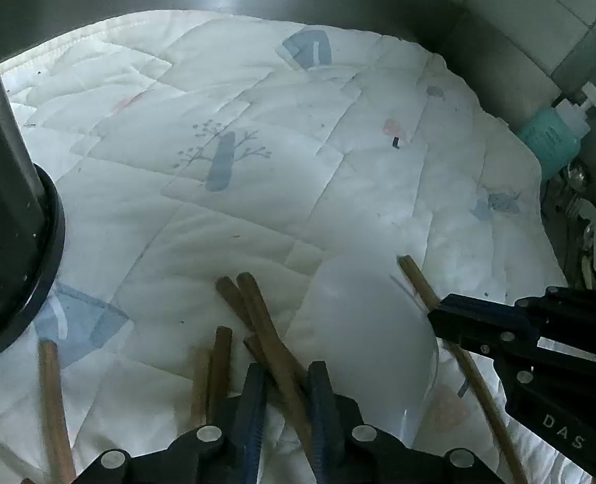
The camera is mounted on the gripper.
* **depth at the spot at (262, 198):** 17 centimetres
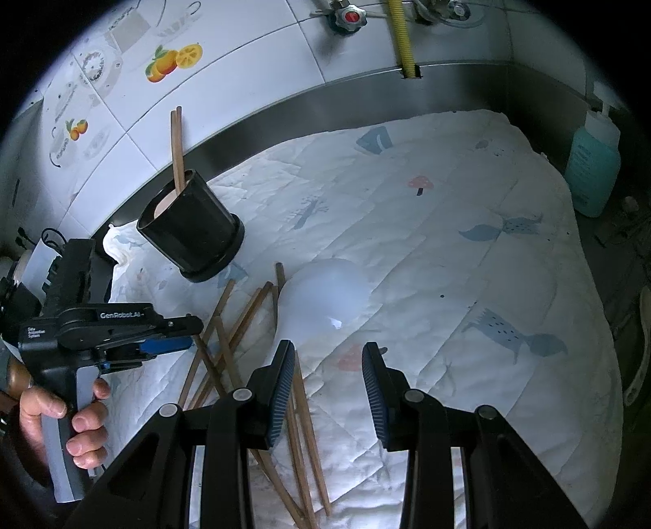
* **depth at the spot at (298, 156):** 33 centimetres
